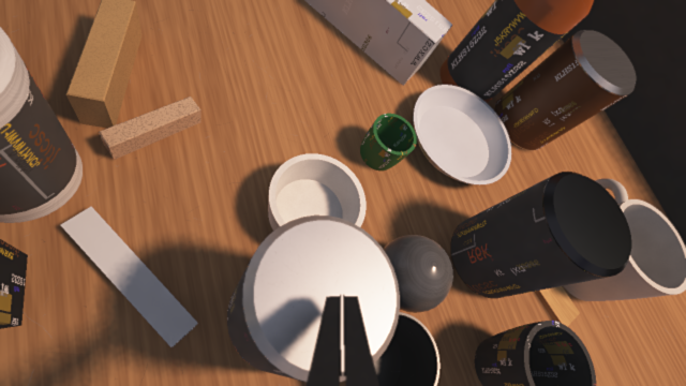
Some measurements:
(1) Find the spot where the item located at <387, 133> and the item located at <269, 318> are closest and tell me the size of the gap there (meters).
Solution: about 0.109 metres
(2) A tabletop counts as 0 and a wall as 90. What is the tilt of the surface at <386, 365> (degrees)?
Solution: about 0 degrees
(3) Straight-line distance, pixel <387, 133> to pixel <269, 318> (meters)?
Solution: about 0.228 metres
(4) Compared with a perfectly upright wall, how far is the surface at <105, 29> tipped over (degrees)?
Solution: about 90 degrees
